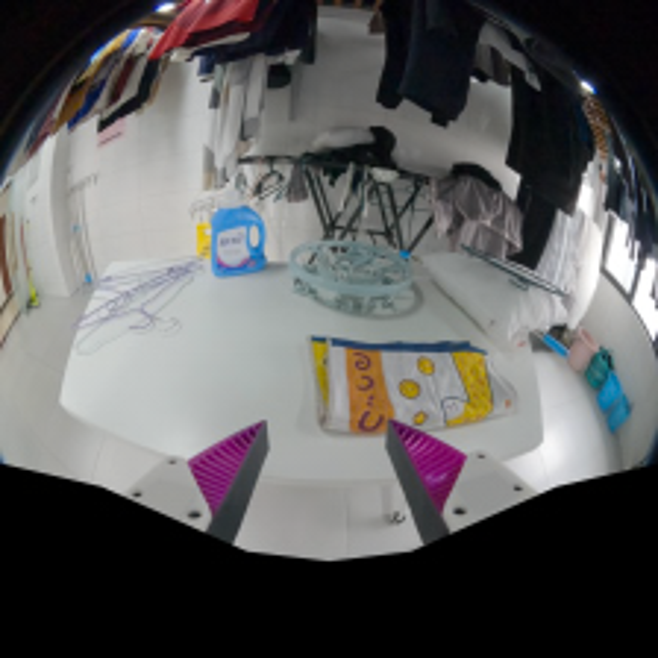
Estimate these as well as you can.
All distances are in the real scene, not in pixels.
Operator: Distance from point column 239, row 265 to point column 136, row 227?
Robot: Approximately 1.801 metres
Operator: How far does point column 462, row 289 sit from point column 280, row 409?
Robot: Approximately 0.508 metres
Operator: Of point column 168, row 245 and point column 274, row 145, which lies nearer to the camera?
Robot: Point column 274, row 145
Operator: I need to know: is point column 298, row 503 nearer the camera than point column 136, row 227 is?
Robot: Yes
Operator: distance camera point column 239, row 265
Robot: Approximately 0.652 metres
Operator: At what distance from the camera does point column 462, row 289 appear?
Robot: Approximately 0.576 metres
